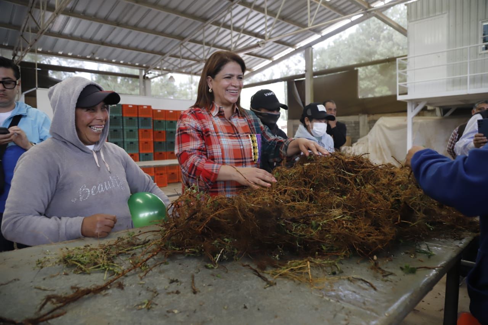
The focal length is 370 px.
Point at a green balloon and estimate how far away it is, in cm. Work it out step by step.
Position in the image: (146, 208)
Edge pixels: (127, 203), (165, 215)
Span in pixels = sqrt((165 - 127)**2 + (215 - 203)**2) = 40 px
Real span ~ 19.3 cm
Depth = focal length * real span / span in pixels = 370 * 19.3 / 40 = 178.5 cm
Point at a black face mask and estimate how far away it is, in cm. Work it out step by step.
Position in the image: (267, 117)
Edge pixels: (251, 109), (277, 119)
Span in pixels = sqrt((277 - 251)**2 + (119 - 109)**2) = 28 px
Real span ~ 22.2 cm
Depth = focal length * real span / span in pixels = 370 * 22.2 / 28 = 293.4 cm
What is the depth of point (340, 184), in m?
1.585
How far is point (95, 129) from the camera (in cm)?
180.2
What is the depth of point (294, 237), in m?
1.298
